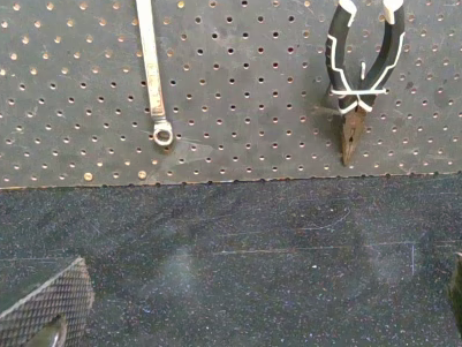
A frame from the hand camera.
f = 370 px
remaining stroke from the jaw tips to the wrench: 23.1 cm
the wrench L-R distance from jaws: Left by 10.8 cm
